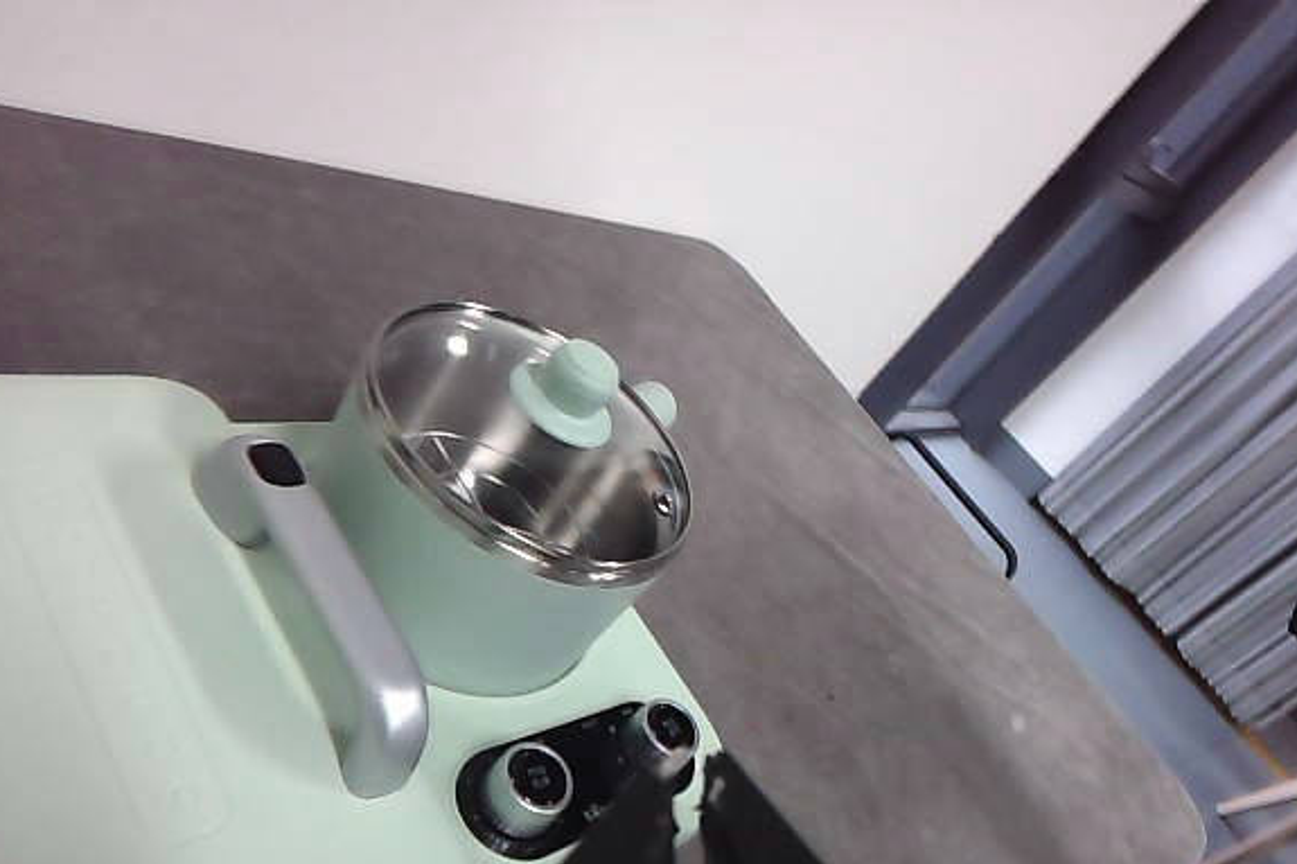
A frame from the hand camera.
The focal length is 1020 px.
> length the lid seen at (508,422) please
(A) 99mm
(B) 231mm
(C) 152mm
C
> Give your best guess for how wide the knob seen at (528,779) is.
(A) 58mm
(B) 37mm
B
